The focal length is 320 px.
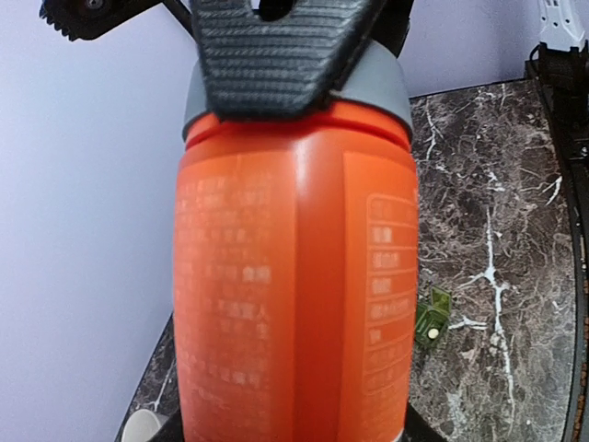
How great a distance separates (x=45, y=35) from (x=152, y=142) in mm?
364

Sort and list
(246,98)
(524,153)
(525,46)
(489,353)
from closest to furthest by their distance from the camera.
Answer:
(246,98)
(489,353)
(524,153)
(525,46)

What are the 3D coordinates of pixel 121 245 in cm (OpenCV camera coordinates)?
(-34.8, 4.8, 60.2)

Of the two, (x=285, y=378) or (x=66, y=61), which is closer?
(x=285, y=378)

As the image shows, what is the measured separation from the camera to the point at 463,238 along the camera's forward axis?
37.8cm

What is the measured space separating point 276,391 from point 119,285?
0.653 metres

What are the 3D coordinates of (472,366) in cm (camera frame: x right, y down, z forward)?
(20.3, 15.7, 28.0)

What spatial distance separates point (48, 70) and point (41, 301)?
46.3 cm

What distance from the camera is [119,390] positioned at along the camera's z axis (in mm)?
556

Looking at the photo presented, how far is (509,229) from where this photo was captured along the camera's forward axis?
34.1 cm

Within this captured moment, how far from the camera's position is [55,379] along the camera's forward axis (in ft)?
1.499

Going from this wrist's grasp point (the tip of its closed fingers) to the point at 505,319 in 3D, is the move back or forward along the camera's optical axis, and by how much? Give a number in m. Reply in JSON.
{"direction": "forward", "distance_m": 0.193}

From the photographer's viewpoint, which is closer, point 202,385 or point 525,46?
point 202,385

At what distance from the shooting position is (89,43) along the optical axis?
530 millimetres

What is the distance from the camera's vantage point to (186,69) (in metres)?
0.729

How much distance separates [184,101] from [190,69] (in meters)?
0.101

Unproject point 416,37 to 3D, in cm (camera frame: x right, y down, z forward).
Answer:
(27.8, -39.6, 55.8)

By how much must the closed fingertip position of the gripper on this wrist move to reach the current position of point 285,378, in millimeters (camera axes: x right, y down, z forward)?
(-3, -28, -43)

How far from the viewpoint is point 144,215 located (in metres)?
0.646

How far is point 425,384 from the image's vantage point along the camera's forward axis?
0.299 metres

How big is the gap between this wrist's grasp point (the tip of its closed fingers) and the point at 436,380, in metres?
0.287

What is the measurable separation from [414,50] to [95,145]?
0.714 m

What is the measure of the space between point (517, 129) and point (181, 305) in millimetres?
565

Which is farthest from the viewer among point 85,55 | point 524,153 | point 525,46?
point 85,55

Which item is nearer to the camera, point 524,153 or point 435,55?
point 524,153

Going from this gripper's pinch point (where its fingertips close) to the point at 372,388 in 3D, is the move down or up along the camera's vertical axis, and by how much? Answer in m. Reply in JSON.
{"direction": "up", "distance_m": 0.023}

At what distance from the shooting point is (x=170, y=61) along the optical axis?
2.279 ft
